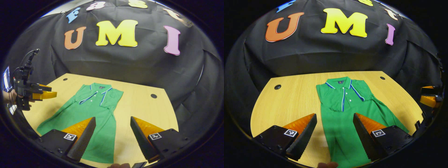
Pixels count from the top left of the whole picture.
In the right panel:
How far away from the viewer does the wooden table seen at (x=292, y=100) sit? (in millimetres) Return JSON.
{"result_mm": 318}
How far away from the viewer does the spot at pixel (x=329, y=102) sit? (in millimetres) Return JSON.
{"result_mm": 325}
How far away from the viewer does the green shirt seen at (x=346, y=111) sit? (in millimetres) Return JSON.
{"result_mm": 284}
